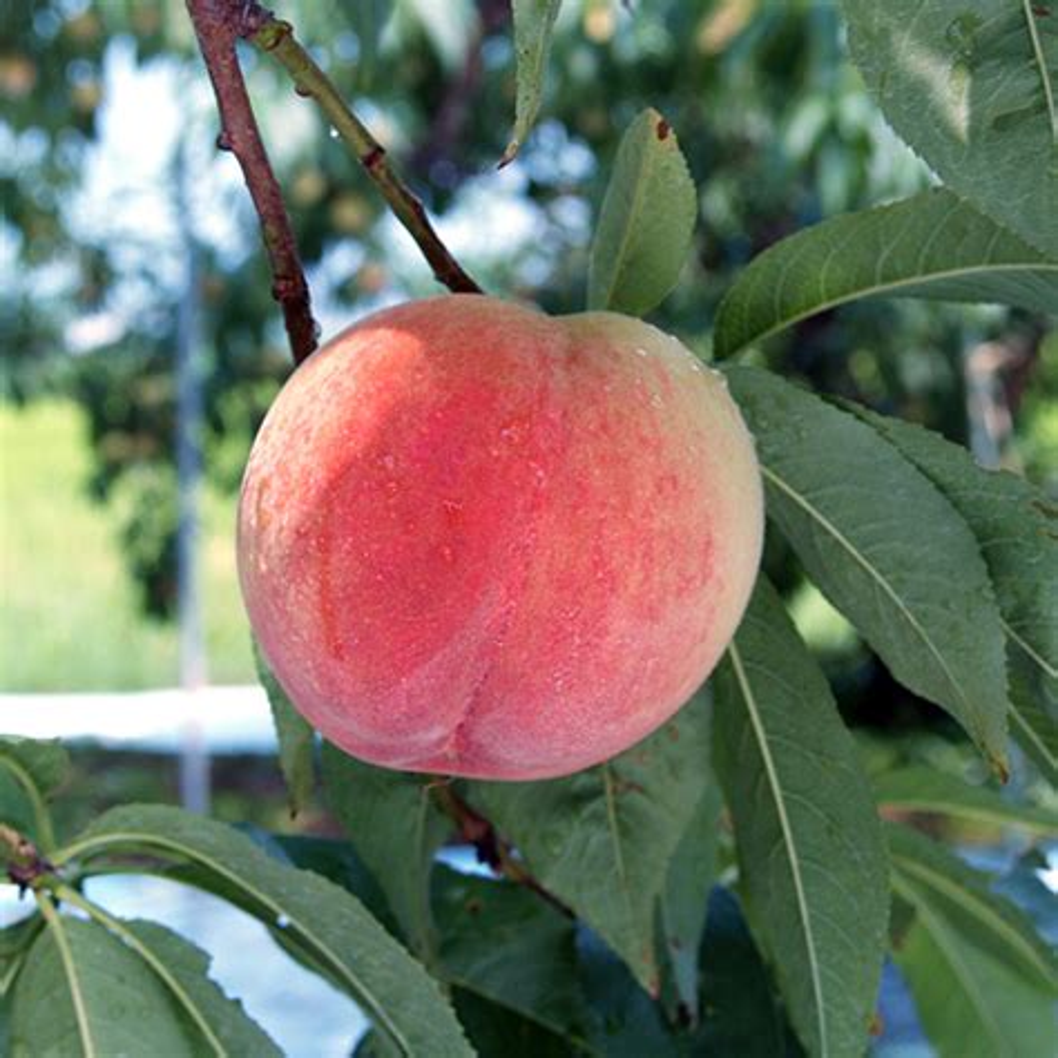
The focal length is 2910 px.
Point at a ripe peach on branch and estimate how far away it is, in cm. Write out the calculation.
Position in the image: (498, 536)
Opposite edges: (244, 585), (757, 483)
Apparent size = √((757 - 244)² + (585 - 483)²) = 523 px
True size ≈ 7.8 cm
Distance = focal length · true size / apparent size = 2910 · 7.8 / 523 = 43.4 cm
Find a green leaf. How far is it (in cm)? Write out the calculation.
Position in the image: (885, 552)
Opposite edges: (751, 369), (1005, 771)
Apparent size = √((1005 - 751)² + (771 - 369)²) = 476 px
True size ≈ 7.7 cm
Distance = focal length · true size / apparent size = 2910 · 7.7 / 476 = 47.1 cm
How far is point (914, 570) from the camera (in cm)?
46.7
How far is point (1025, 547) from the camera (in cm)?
46.6
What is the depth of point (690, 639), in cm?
44.0
